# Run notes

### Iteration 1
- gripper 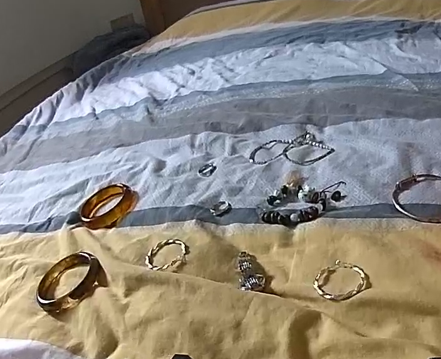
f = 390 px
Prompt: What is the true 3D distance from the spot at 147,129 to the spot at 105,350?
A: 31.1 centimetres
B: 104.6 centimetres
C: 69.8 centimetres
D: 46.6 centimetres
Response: D

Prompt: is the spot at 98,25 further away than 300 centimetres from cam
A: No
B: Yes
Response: A

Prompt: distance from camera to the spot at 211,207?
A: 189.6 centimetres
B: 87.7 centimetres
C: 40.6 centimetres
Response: C


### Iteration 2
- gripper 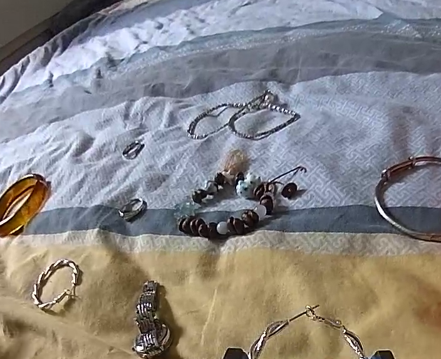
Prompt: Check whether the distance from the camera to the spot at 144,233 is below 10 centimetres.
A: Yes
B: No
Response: B

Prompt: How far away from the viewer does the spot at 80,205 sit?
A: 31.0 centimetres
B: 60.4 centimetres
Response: A

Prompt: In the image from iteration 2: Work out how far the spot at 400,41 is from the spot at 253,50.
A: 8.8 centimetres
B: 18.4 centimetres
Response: B

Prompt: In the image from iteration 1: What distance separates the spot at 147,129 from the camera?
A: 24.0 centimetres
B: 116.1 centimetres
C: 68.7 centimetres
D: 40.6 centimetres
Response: C

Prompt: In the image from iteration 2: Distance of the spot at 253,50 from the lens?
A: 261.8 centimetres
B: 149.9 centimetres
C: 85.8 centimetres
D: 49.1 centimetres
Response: D

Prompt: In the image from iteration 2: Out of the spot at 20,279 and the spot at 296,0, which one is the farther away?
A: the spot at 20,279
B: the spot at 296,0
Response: B

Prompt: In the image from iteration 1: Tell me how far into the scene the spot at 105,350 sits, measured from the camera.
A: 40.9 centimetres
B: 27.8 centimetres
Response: B

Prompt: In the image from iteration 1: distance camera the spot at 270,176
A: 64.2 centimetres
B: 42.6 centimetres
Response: B

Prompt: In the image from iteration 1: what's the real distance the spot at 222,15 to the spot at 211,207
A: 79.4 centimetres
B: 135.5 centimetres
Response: B

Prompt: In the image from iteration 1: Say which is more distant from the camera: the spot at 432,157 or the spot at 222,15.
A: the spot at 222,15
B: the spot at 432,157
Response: A

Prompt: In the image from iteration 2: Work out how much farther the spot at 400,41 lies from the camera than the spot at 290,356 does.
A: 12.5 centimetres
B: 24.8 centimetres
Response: B

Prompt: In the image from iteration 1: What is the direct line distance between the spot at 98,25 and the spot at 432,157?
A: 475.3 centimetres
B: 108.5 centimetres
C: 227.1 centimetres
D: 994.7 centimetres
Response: C

